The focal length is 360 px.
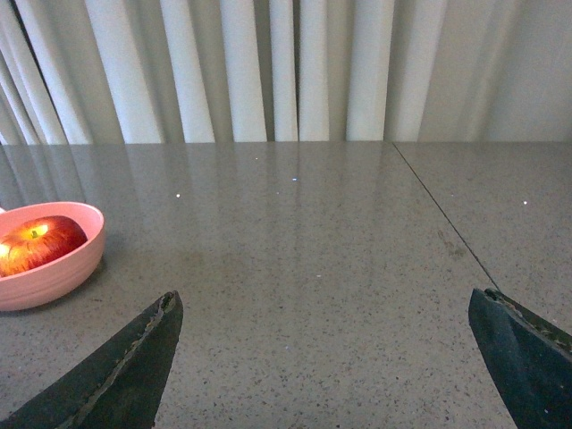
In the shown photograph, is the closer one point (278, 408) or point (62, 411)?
point (62, 411)

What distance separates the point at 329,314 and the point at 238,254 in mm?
129

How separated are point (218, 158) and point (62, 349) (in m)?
0.425

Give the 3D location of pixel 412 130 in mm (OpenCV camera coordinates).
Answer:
(255, -178, 718)

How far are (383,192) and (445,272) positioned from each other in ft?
0.607

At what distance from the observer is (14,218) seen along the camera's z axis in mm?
374

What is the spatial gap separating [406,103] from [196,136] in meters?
0.423

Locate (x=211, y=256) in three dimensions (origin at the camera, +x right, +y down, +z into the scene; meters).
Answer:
(-0.082, 0.041, 0.388)

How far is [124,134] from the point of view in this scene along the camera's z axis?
732 mm

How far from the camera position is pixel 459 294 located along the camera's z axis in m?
0.329

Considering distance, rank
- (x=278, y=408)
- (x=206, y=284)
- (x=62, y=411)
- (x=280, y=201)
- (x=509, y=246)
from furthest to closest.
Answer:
(x=280, y=201)
(x=509, y=246)
(x=206, y=284)
(x=278, y=408)
(x=62, y=411)

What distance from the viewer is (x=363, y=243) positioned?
0.405m

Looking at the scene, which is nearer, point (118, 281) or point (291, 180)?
point (118, 281)

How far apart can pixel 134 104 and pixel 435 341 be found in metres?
0.670

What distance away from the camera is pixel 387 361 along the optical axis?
266mm

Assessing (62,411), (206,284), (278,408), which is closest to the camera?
(62,411)

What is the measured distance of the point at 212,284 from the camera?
13.68 inches

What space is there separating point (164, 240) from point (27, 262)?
0.140 metres

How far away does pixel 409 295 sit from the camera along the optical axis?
329mm

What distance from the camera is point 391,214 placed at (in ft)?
1.507

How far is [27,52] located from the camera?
646 mm

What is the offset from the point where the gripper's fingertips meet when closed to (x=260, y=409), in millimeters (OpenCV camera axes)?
(-25, 105, 135)

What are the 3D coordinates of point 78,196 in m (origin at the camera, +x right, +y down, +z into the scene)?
(-0.312, -0.034, 0.529)

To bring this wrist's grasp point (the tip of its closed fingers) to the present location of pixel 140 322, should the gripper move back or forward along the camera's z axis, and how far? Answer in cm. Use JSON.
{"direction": "back", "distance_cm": 1.8}

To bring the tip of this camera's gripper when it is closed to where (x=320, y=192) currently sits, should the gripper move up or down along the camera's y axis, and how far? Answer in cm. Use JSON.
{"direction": "up", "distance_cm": 6.1}

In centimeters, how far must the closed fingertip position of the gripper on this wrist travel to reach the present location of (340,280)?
25.6
